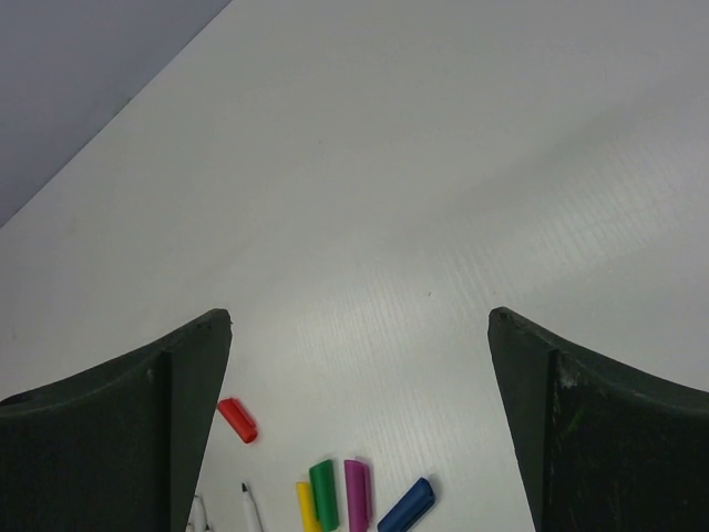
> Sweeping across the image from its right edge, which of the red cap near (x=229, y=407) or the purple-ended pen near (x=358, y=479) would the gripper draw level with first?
the purple-ended pen
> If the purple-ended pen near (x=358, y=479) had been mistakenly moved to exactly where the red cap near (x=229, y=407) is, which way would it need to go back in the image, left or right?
right
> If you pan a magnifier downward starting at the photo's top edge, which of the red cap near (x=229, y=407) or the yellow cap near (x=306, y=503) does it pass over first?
the red cap
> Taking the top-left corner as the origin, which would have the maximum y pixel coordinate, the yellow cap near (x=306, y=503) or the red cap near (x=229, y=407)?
the yellow cap
